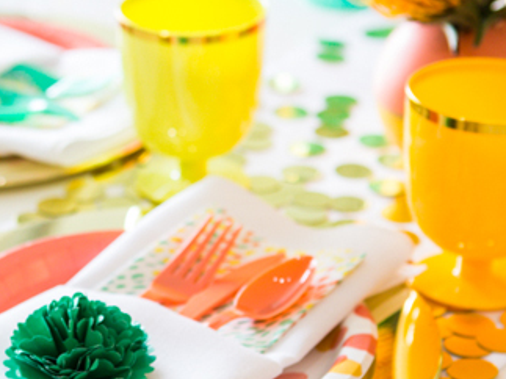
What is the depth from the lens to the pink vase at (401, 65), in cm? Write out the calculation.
Opposite edges: (444, 27), (385, 132)
Actual size across the view: about 9.1 cm
Apparent size = sqrt((444 - 385)^2 + (132 - 27)^2) = 120 px
Focal length: about 1350 px
Distance from the camera = focal length * actual size / apparent size = 1350 * 9.1 / 120 = 102.4 cm
